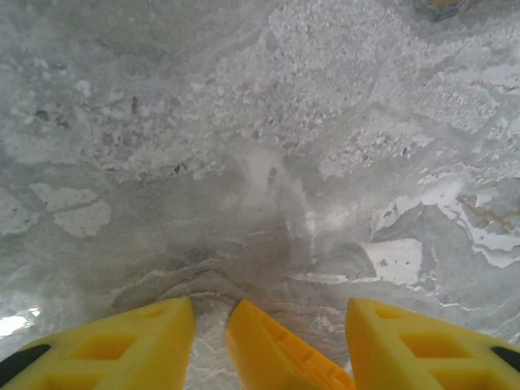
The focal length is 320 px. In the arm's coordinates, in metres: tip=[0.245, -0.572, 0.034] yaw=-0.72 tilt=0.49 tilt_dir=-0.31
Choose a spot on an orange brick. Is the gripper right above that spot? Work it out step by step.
Orange brick: at (275, 349)
Where the gripper would land: (268, 315)
Offset right in the picture ≈ -0.002 m
Offset up in the picture ≈ -0.003 m
Picture right, in the arm's axes = (cos(yaw), sin(yaw)) = (cos(-0.72), sin(-0.72)) = (0.752, -0.659)
Picture up, in the arm's axes = (-sin(yaw), cos(yaw)) = (0.659, 0.752)
Move = offset right * picture right + offset up * picture up = -0.002 * (0.752, -0.659) + (-0.003) * (0.659, 0.752) = (-0.003, -0.001) m
Goal = tip + move = (0.245, -0.572) + (-0.003, -0.001) = (0.242, -0.573) m
Length of the move = sqrt((-0.003)^2 + (-0.001)^2) = 0.003 m
Lined up (within 0.02 m)? 0.003 < 0.02, so yes
